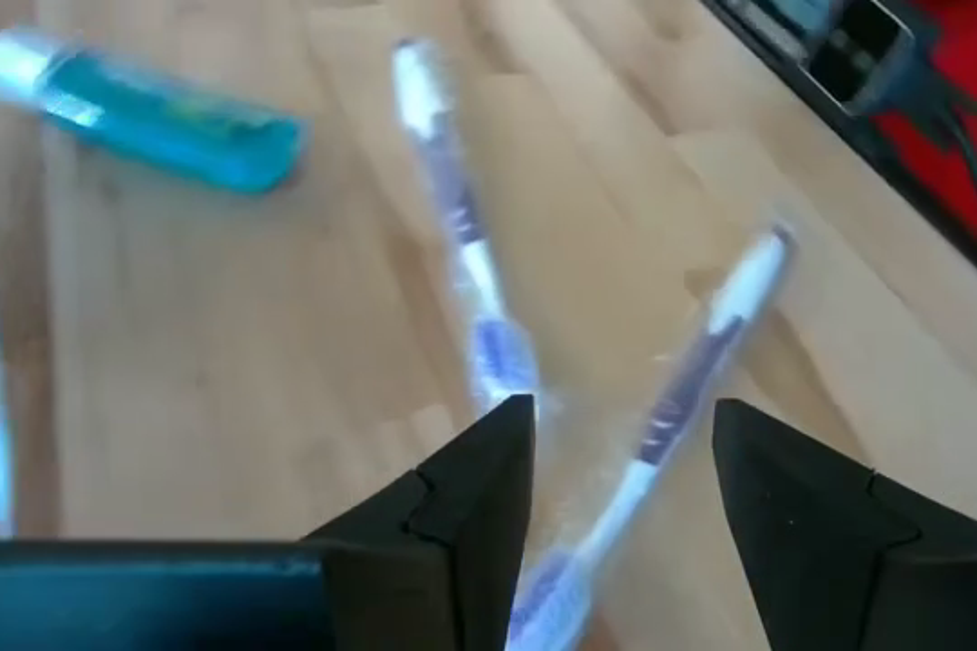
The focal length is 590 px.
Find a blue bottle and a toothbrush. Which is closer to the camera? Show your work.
Blue bottle: at (208, 136), depth ≈ 18.7 cm
Toothbrush: at (554, 597), depth ≈ 13.5 cm
Comparison: 13.5 < 18.7
Closer to the camera: toothbrush
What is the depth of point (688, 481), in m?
0.17
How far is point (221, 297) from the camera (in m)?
0.17
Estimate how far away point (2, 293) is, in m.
0.16
